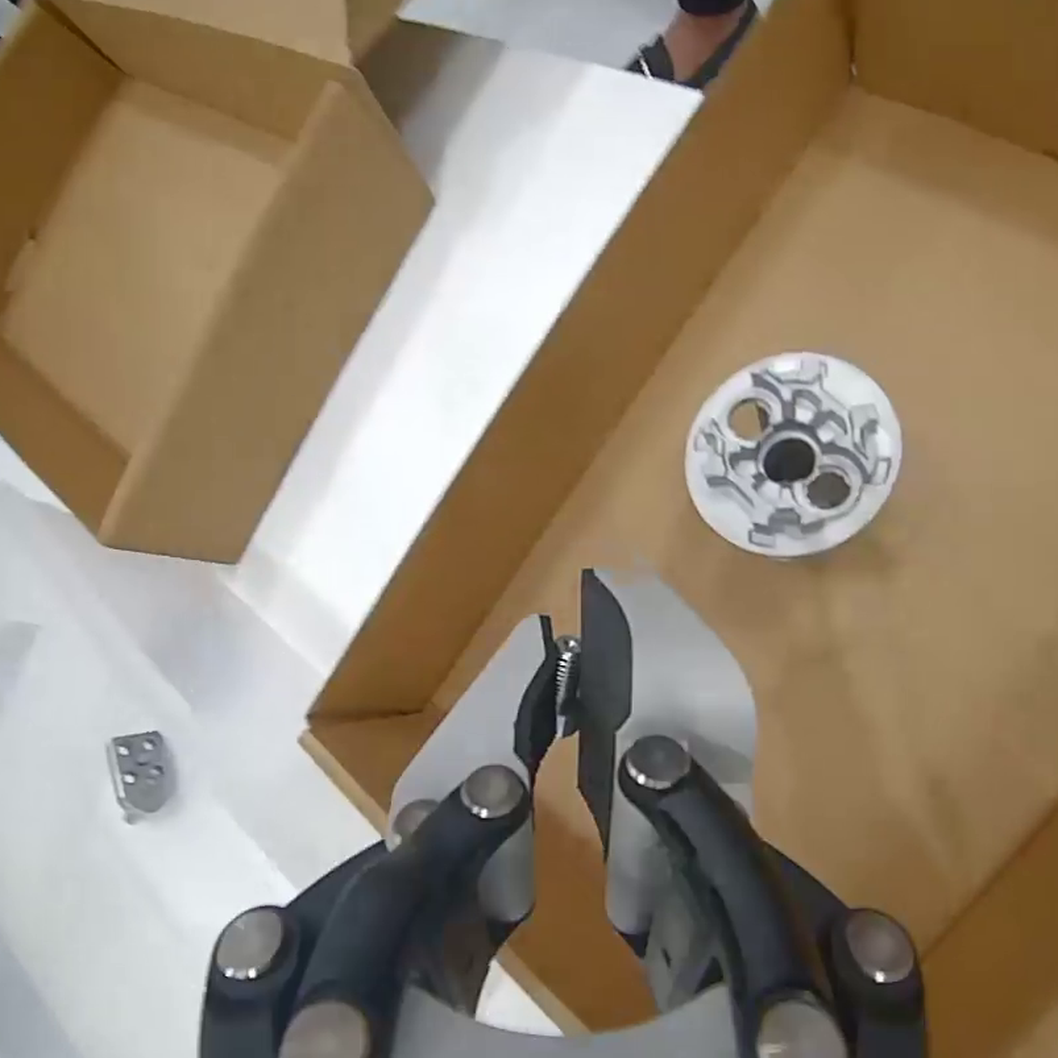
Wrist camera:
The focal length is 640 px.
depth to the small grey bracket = 12 in.
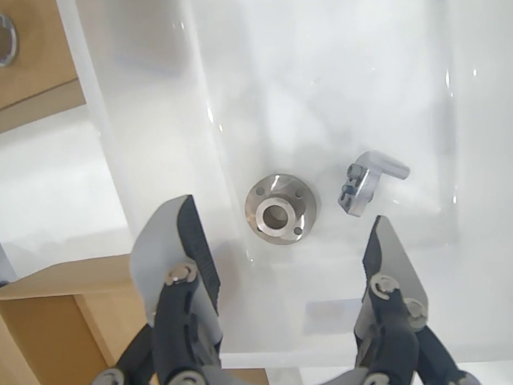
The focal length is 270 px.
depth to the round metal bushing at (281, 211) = 8 in.
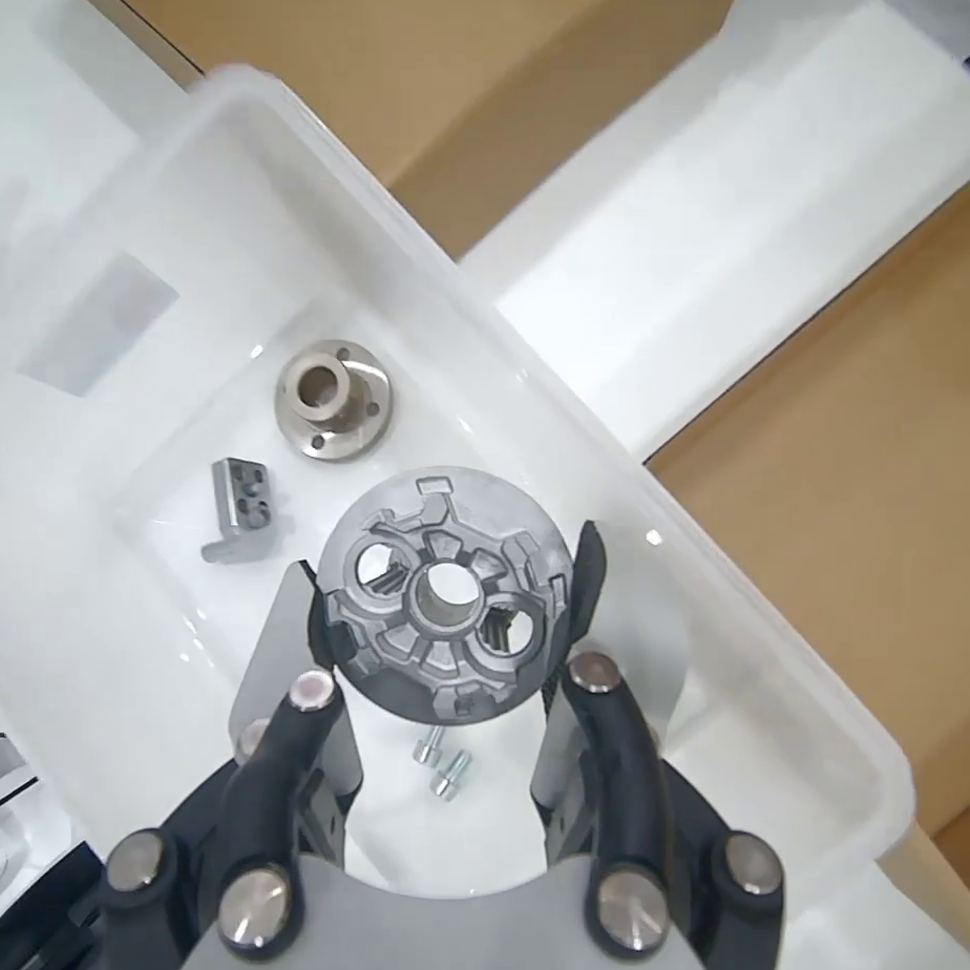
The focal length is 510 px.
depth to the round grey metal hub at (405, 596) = 4 in.
